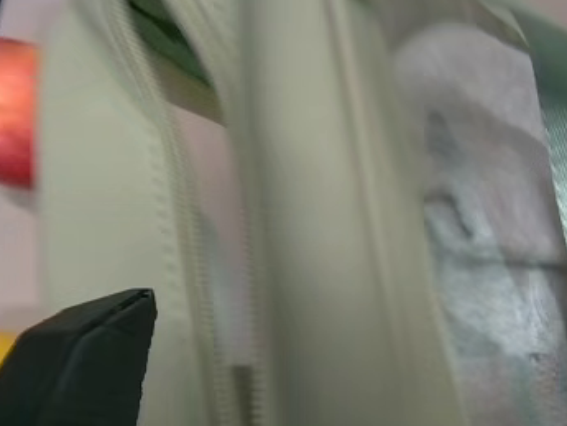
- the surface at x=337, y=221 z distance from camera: 0.11 metres
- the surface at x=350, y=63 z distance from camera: 0.11 metres
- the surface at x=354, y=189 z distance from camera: 0.11 metres
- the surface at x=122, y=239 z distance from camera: 0.13 metres
